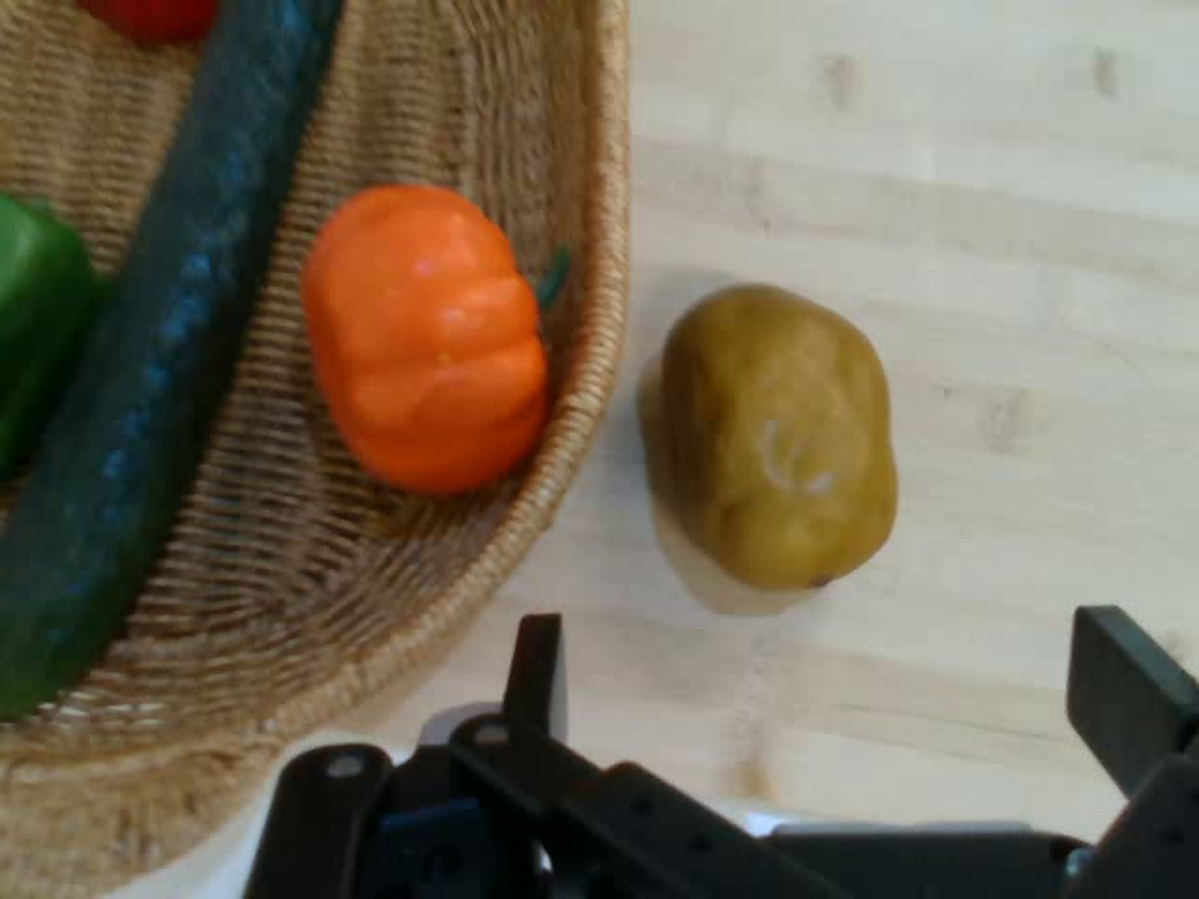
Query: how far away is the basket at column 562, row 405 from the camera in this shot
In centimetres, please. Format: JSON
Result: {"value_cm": 28}
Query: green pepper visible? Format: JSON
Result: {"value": true}
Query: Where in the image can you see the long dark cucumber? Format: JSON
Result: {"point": [148, 354]}
